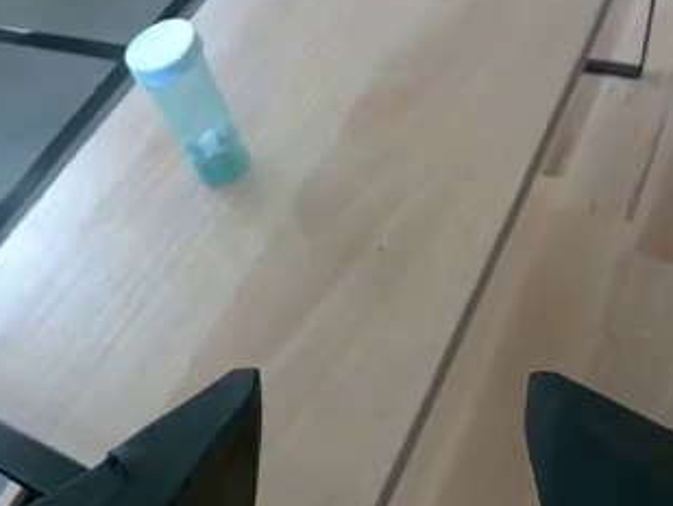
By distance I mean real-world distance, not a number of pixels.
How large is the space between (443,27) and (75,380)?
8.37 inches

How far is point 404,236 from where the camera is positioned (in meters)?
0.25

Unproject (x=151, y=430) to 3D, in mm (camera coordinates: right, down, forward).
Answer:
(-22, 21, 81)

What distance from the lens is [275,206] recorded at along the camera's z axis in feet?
0.91

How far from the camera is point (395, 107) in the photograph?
0.963 ft

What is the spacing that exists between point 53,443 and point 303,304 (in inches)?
3.82

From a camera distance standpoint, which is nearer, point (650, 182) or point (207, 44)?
point (207, 44)

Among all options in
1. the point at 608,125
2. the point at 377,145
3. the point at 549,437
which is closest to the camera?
the point at 549,437

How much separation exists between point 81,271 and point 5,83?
2.24m

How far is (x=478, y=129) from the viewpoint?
27.4cm

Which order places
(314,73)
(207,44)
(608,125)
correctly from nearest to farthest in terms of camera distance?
(314,73) < (207,44) < (608,125)

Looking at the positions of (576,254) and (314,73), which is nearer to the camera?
(314,73)

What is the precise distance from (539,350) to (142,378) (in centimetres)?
21.8

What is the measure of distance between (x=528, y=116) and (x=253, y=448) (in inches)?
8.25

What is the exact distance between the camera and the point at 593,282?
390 millimetres

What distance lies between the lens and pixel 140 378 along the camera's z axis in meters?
0.24

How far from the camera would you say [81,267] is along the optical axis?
0.28m

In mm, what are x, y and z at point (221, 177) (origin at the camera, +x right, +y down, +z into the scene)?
(-47, -30, 288)

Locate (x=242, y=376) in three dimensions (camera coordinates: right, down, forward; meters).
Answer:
(-0.014, 0.018, 0.102)

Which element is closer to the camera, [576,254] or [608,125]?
[576,254]

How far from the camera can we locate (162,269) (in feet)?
0.89

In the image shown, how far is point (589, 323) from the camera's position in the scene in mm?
376

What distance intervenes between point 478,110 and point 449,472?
0.18 metres
